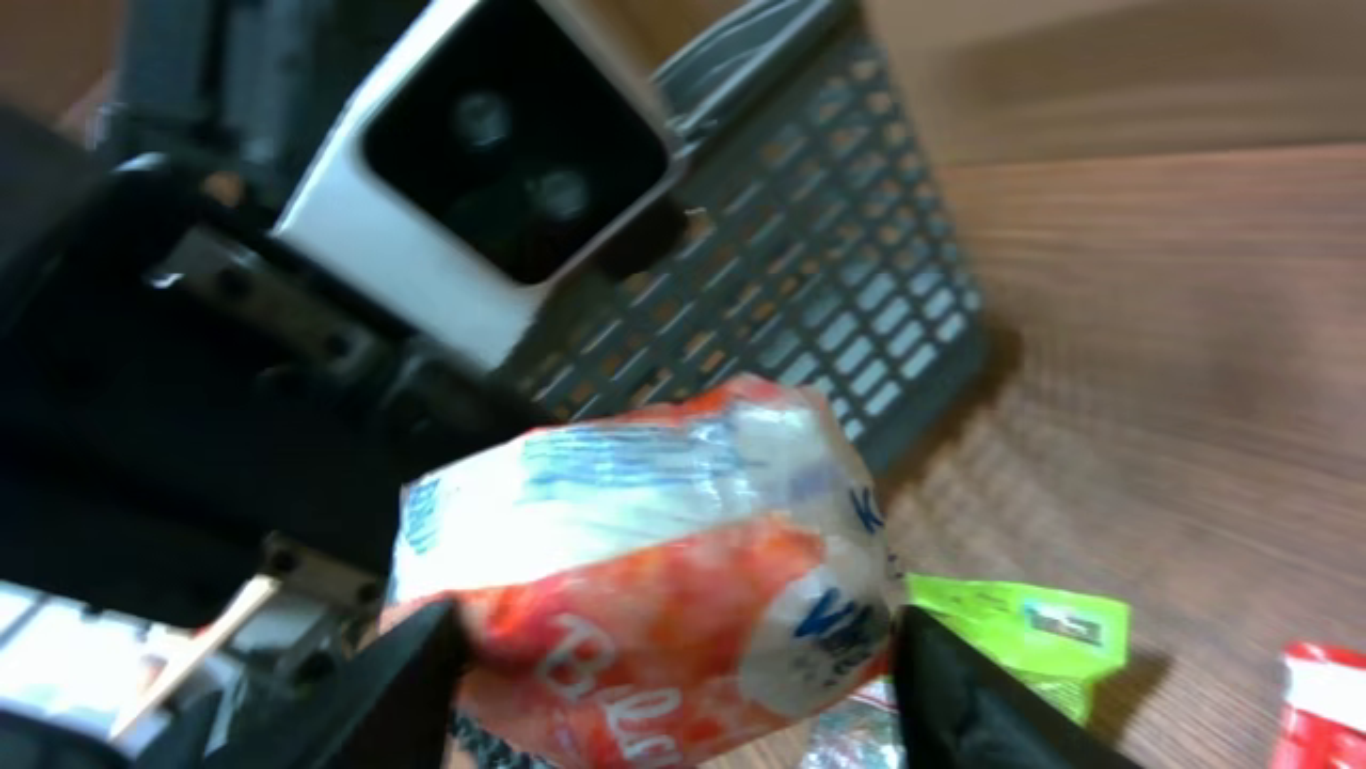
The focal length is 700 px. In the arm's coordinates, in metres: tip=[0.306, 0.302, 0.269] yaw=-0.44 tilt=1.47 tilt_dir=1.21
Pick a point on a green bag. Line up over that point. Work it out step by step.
Green bag: at (1051, 633)
Going straight down, the gripper lands at: (721, 677)
Error right in the picture ≈ 0.026 m
Error up in the picture ≈ 0.146 m
Picture right, in the arm's axes = (cos(yaw), sin(yaw)) = (cos(-0.44), sin(-0.44)) = (0.905, -0.426)
Picture up, in the arm's axes = (-sin(yaw), cos(yaw)) = (0.426, 0.905)
Move = error right × picture right + error up × picture up = 0.026 × (0.905, -0.426) + 0.146 × (0.426, 0.905) = (0.086, 0.121) m
Goal = tip + move = (0.306, 0.302) + (0.086, 0.121) = (0.392, 0.423) m
Length of the move = √(0.086² + 0.121²) = 0.148 m
Lined up already (within 0.02 m)? 0.148 ≥ 0.02, so no
